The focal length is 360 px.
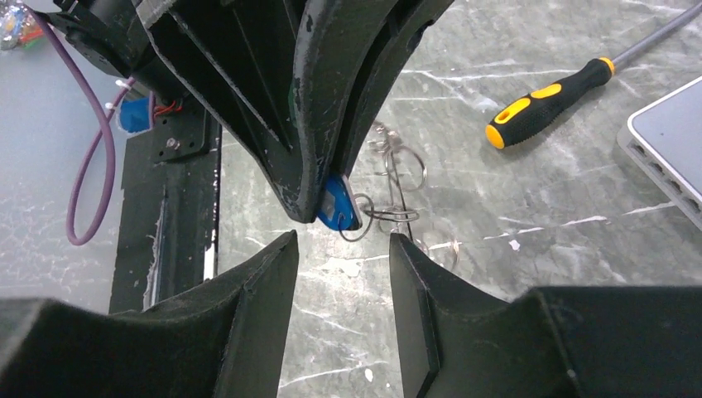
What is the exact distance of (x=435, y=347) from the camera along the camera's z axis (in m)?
0.06

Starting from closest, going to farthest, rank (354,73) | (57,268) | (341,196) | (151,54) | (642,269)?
(354,73) < (341,196) < (642,269) < (151,54) < (57,268)

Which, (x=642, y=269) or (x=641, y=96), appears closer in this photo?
(x=642, y=269)

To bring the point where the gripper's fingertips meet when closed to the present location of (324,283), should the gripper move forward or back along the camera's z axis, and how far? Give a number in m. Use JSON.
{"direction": "forward", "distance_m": 0.146}

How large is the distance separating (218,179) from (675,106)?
0.38 metres

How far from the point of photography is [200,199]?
14.27 inches

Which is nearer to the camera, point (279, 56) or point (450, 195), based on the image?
point (279, 56)

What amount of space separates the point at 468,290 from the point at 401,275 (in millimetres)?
24

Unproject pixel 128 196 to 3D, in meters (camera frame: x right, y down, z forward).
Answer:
(-0.250, 0.000, 0.389)

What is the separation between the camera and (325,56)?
0.07m

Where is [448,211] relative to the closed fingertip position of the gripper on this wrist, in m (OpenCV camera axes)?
(0.077, -0.007, 0.134)

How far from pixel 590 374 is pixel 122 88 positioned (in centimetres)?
54.7

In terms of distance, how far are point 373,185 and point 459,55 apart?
14.2 centimetres

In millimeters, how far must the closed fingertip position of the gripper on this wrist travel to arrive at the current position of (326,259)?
157

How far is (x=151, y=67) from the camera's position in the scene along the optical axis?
0.36 metres

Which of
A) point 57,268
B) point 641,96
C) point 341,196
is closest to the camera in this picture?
point 341,196

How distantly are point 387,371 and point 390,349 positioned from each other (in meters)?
0.01

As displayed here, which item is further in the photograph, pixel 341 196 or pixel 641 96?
pixel 641 96

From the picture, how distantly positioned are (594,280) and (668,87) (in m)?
0.16

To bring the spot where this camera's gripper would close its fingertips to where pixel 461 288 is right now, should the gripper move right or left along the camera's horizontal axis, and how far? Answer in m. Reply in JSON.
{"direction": "right", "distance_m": 0.030}

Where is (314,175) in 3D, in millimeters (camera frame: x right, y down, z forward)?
(-13, -7, 109)

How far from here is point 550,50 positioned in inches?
11.83

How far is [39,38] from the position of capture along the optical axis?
56.0 cm

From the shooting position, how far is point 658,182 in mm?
241

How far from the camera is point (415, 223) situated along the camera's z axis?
288 mm

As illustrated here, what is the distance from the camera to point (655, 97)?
0.26 metres

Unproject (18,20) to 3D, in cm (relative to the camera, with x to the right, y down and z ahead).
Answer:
(-52.2, -27.2, 55.0)
